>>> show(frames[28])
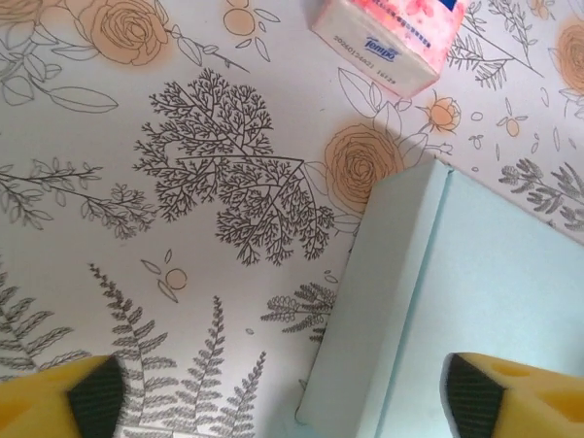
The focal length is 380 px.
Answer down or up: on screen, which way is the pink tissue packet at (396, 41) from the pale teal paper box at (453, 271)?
up

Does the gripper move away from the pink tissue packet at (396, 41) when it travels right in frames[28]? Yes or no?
no

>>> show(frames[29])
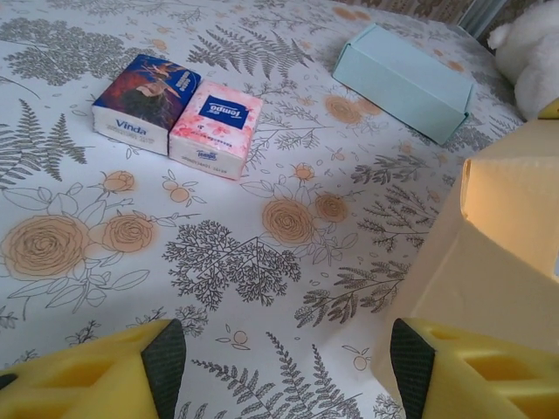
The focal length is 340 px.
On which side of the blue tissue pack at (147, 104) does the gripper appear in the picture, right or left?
right

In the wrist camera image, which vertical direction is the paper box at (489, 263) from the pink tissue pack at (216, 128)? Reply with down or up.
down

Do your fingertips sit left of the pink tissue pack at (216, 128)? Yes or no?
no

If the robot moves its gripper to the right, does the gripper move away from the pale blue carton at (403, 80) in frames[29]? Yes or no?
no

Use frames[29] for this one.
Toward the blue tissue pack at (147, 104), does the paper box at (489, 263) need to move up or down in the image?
up

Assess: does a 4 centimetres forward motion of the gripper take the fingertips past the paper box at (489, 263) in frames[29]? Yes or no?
yes

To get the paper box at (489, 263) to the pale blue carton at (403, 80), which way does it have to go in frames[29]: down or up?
up

